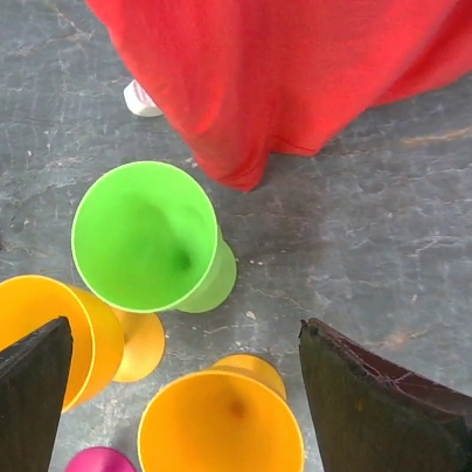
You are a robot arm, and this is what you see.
(1) Is the robot's tool lined up with the red cloth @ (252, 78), allowing 3 centimeters of error? Return JSON.
Solution: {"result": false}
(2) How far is it, along the gripper's heading, from the fingertips to the red cloth? Give it in centimeters. Return JSON.
Solution: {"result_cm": 17.9}
(3) if the hand moves 2.2 centimeters straight ahead, does it still fall short of the yellow cup @ (219, 437)
Return JSON.
Solution: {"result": true}
(4) For alignment with the yellow cup @ (219, 437), is a left correction of the hand required? Return JSON.
Solution: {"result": false}
